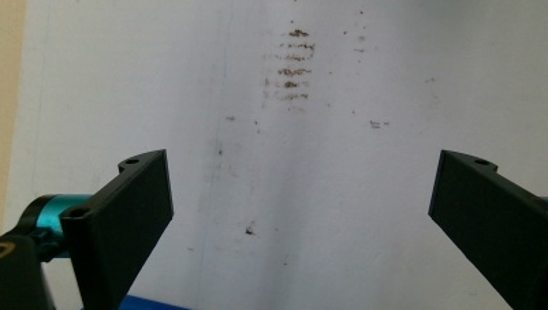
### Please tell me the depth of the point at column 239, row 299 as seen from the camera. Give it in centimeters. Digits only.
26.4

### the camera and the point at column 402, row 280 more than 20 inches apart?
no

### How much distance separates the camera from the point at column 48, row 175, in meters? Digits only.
0.282

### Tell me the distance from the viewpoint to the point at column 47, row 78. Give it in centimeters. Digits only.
28.0

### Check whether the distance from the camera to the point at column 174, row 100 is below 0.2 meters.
no

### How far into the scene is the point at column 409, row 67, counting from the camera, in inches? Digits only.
9.7

